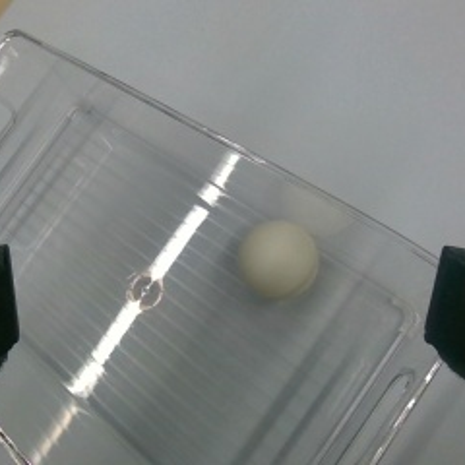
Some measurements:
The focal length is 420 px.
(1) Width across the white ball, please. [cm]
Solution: 4.0
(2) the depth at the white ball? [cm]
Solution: 21.7
